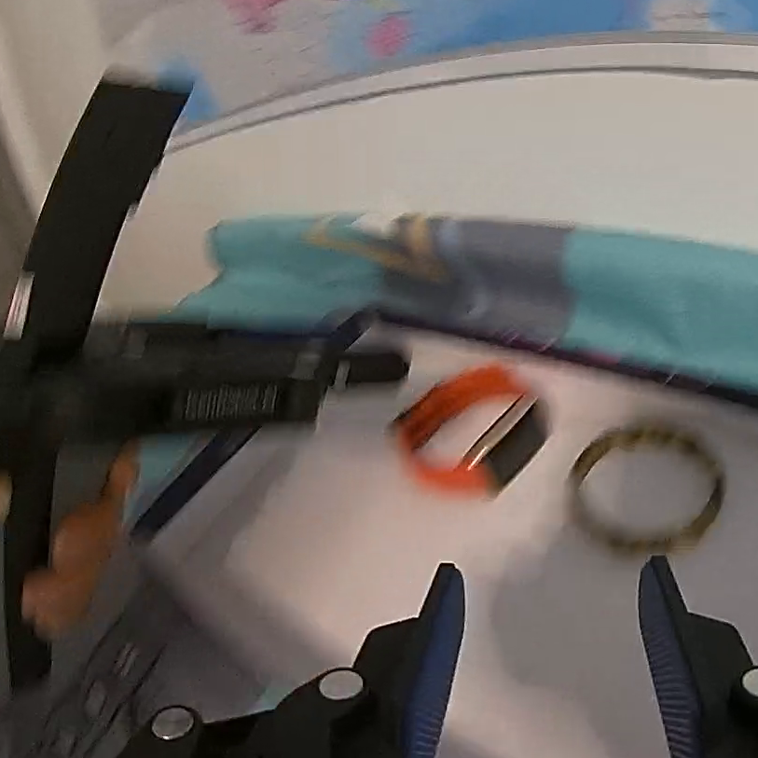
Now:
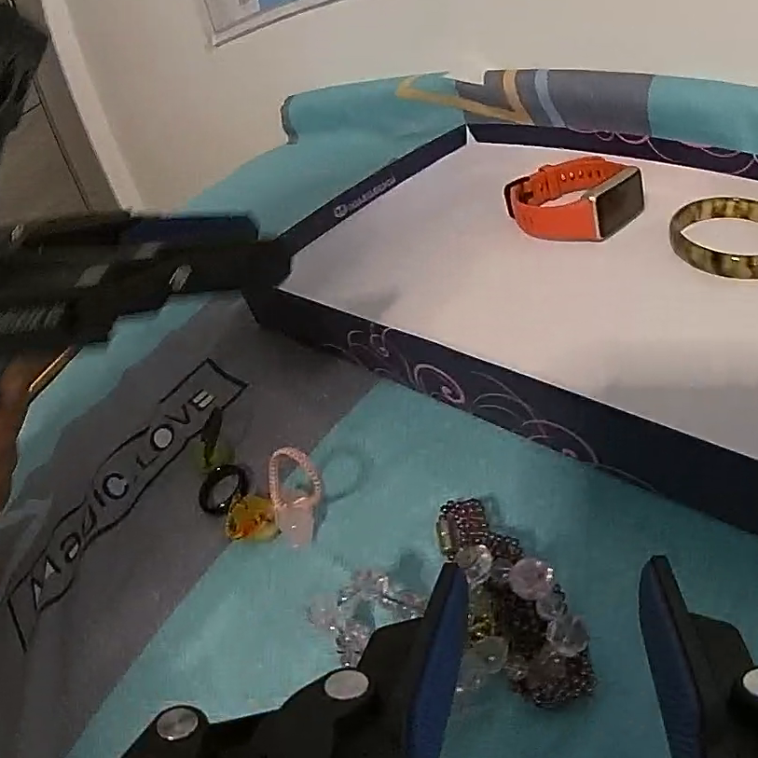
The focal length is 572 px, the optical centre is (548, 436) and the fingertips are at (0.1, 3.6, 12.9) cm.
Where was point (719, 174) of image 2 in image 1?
[634, 392]
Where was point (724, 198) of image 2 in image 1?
[638, 428]
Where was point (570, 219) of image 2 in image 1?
[461, 467]
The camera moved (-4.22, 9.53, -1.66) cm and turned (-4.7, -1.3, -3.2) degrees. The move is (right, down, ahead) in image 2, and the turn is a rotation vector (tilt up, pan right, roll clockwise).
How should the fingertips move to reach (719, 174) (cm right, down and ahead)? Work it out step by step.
Match in image 1: (634, 392)
Lens distortion: too large to triangulate
Depth by eye ~ 26.2 cm
Right of the camera ~ 8.7 cm
Down from the camera ~ -13.4 cm
Offset = (right, down, depth) - fingertips = (8.7, -13.4, 26.2) - (0.1, 3.6, 12.9) = (8.6, -17.0, 13.3) cm
Between the fingers? no
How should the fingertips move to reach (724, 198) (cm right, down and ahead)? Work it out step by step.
Match in image 1: (638, 428)
Lens distortion: too large to triangulate
Depth by eye ~ 25.5 cm
Right of the camera ~ 8.7 cm
Down from the camera ~ -11.7 cm
Offset = (right, down, depth) - fingertips = (8.7, -11.7, 25.5) - (0.1, 3.6, 12.9) = (8.6, -15.3, 12.6) cm
Between the fingers? no
